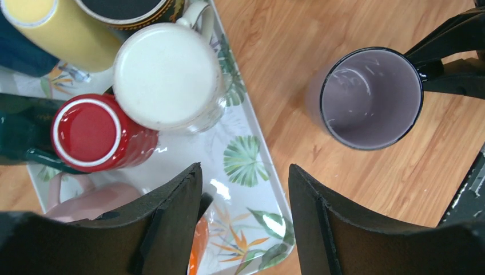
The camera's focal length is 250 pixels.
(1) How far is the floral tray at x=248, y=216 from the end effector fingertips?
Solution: Approximately 21 cm.
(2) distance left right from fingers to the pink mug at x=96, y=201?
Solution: Roughly 16 cm to the left for the pink mug at x=96, y=201.
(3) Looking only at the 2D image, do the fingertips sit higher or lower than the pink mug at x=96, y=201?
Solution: The fingertips are higher in the 2D image.
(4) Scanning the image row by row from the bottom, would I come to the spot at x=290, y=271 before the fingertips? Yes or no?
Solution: Yes.
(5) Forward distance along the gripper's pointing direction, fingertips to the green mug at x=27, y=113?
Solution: Estimated 10 cm.
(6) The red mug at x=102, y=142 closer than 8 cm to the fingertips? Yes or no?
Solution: No.
